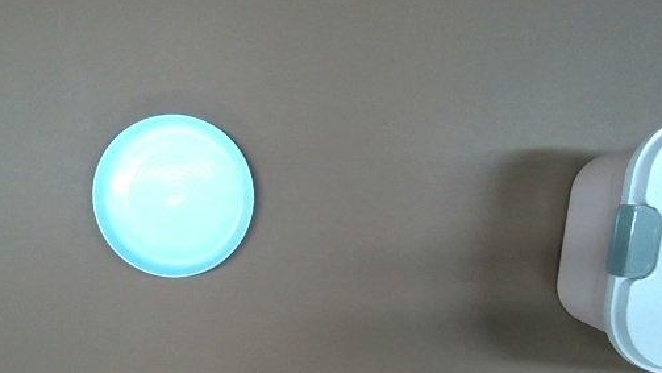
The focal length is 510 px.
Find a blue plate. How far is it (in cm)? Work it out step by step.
Location: (171, 190)
Endpoints: (173, 115), (173, 277)
Size in pixels = 277 − 115 = 162 px
Physical size ≈ 18.6 cm
Depth = focal length × physical size ÷ size in pixels = 510 × 18.6 ÷ 162 = 58.6 cm
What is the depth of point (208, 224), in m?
0.60
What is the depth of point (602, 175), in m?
0.52
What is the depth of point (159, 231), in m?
0.60
